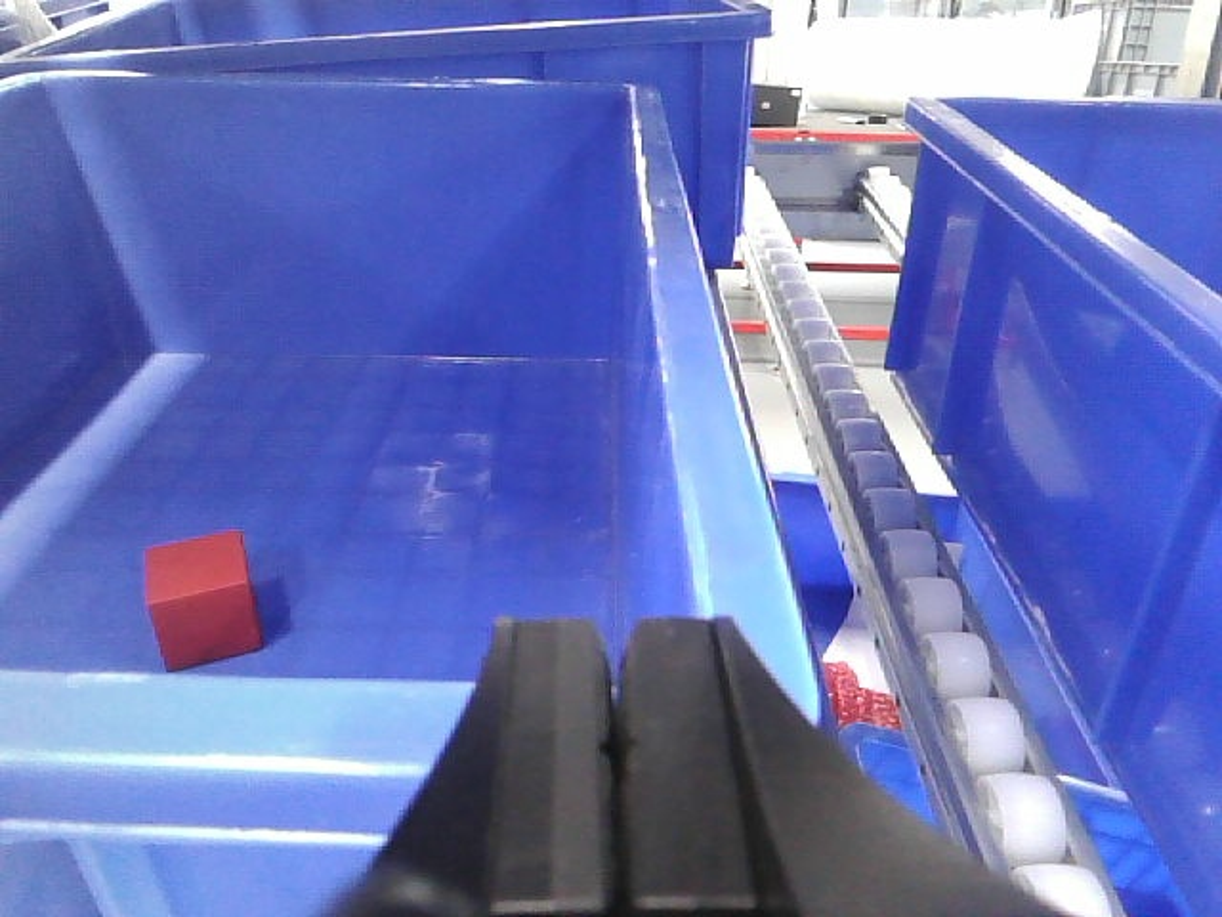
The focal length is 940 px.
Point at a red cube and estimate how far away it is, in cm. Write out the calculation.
Position in the image: (201, 598)
Edge pixels: (187, 539), (215, 660)
Size in pixels = √((215 - 187)² + (660 - 539)²) = 124 px
Physical size ≈ 4.8 cm
Depth = focal length · physical size / size in pixels = 940 · 4.8 / 124 = 36.4 cm
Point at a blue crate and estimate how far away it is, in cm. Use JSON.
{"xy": [650, 287], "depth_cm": 27.1}
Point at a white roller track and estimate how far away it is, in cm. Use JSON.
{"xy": [917, 595], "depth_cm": 42.7}
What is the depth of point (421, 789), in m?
0.082
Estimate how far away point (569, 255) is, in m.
0.563
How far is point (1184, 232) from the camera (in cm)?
56.0
